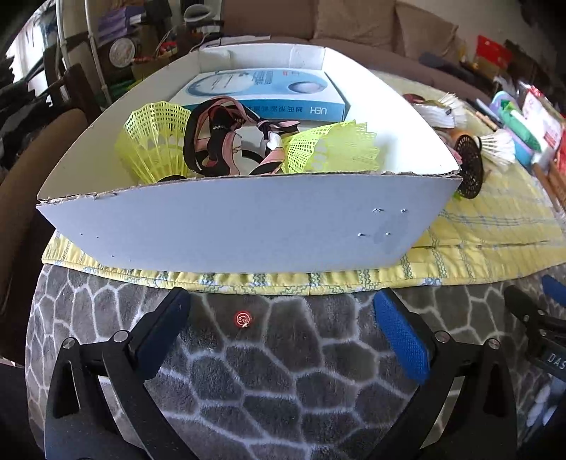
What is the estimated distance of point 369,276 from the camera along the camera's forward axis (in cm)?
11.0

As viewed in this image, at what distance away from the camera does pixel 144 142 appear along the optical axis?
0.110 metres

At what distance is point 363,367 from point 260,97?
8.48 inches

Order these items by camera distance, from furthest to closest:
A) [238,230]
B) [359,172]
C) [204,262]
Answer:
[204,262] → [238,230] → [359,172]

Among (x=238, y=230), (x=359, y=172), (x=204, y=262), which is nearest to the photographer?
(x=359, y=172)

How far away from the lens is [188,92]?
0.188 meters

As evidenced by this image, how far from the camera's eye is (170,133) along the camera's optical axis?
11.7 centimetres

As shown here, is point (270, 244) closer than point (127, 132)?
Yes

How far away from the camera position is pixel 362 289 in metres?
0.107

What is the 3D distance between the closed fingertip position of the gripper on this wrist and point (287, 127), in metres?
0.104

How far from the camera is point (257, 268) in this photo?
0.103 metres

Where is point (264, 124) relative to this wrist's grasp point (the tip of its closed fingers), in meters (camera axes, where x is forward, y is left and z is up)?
(0.010, 0.011, 0.108)

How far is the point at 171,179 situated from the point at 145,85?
0.444ft

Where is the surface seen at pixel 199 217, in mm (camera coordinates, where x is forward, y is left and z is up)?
(66, 26, 4)

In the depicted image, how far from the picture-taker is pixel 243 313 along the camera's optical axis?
101 millimetres

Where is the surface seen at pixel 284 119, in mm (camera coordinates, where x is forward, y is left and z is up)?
(190, -3, 105)

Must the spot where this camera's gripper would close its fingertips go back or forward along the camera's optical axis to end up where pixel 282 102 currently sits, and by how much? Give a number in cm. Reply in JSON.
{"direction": "forward", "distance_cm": 4.5}

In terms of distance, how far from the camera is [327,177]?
53 mm

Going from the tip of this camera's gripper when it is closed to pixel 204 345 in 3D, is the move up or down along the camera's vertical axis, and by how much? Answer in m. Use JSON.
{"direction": "down", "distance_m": 0.022}

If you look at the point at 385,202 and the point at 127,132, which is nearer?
the point at 385,202

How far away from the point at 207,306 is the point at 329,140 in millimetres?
100

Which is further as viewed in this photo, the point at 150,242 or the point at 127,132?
the point at 127,132

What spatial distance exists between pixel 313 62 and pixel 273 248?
292 millimetres

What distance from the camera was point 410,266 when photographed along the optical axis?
0.367 feet

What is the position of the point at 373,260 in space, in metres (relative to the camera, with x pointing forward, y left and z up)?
(0.100, -0.046, -0.015)

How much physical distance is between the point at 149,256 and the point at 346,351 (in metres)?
0.105

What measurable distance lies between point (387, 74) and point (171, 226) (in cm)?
59.8
